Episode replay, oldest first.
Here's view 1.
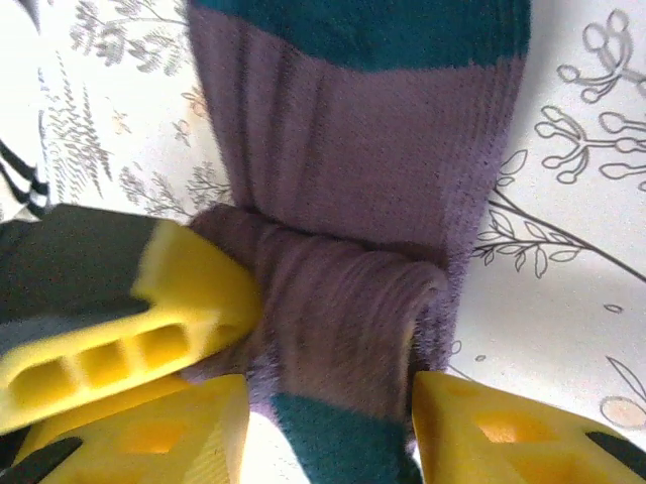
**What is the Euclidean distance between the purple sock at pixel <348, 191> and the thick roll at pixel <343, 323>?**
4 centimeters

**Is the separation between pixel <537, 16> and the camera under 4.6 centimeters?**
no

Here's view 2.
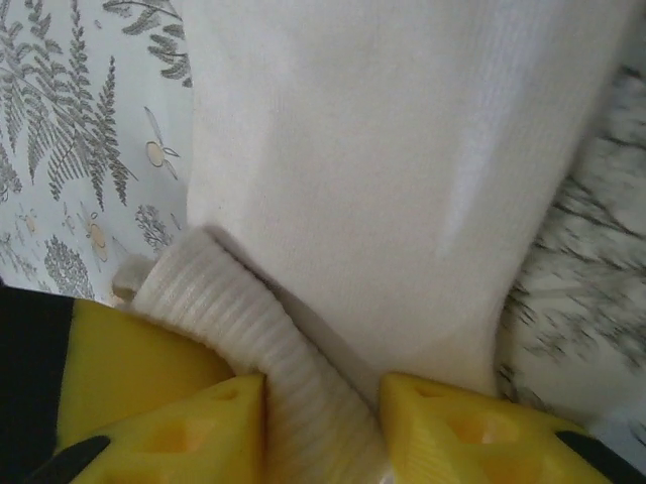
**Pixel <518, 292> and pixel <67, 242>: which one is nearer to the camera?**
pixel <518, 292>

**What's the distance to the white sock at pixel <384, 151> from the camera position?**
7 centimeters

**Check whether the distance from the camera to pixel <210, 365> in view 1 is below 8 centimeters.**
no

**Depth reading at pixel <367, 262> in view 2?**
8 centimeters

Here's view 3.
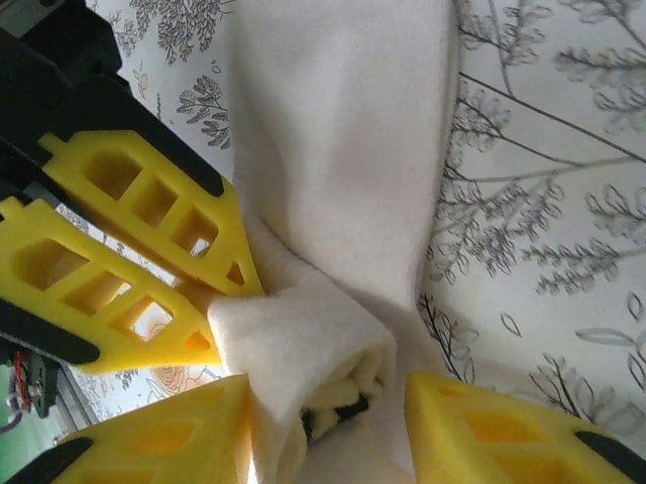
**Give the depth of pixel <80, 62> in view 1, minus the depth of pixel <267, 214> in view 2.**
9 centimeters

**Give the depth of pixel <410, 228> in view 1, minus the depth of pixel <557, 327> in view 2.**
4 centimeters

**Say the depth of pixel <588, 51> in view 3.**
8 centimeters

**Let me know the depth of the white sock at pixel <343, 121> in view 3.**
11 centimeters

